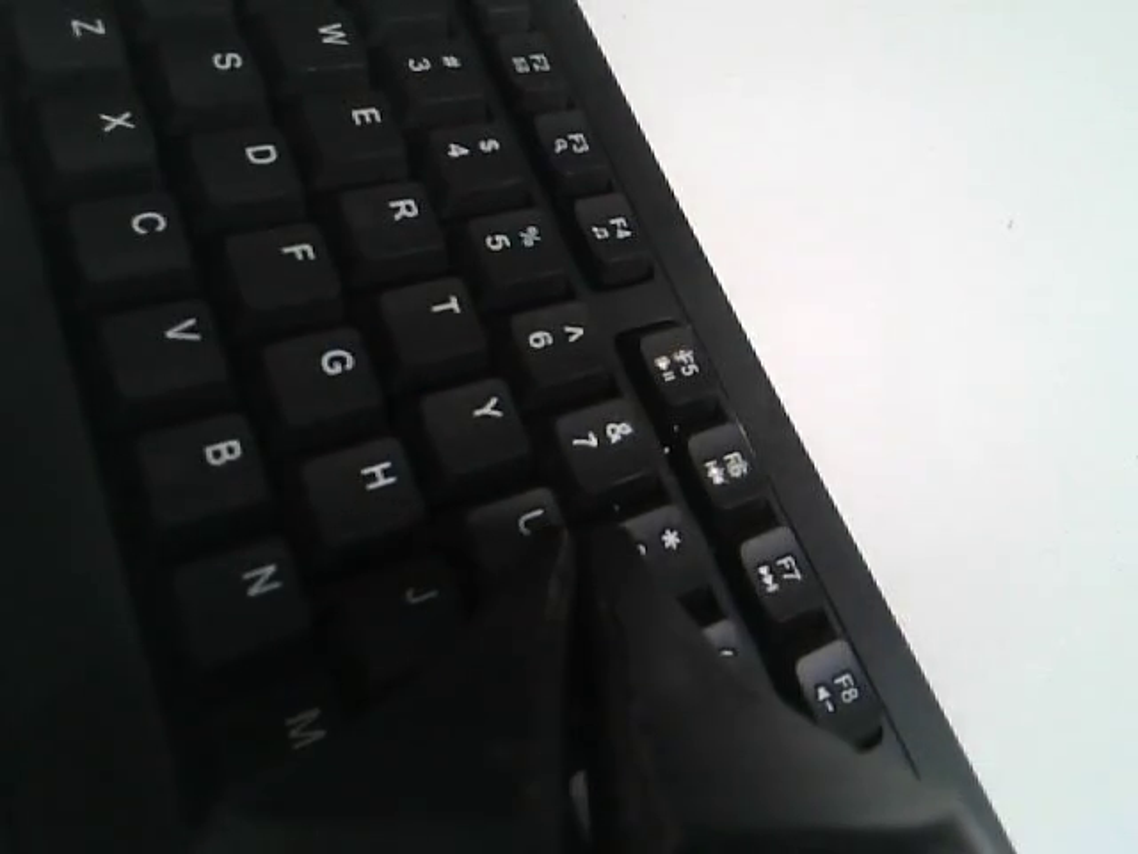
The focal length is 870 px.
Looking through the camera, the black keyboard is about 0.135 m away.
